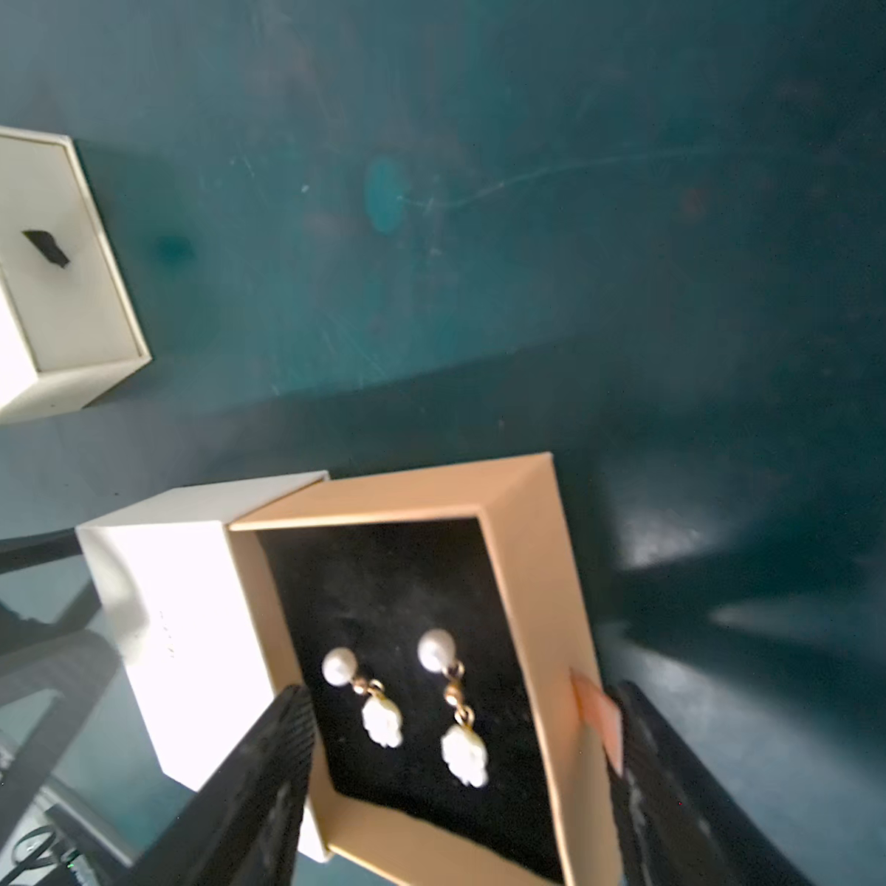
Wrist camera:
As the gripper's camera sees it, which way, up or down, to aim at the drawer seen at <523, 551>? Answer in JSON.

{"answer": "up"}

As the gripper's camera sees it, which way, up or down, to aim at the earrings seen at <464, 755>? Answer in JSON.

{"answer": "down"}

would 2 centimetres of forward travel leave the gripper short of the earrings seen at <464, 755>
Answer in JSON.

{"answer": false}

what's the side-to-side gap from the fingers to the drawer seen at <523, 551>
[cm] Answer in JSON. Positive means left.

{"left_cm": -1.5}

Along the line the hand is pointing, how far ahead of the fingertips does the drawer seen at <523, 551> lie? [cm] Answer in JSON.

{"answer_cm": 1.2}

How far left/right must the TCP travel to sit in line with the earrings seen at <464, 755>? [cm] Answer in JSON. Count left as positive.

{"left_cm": -0.5}

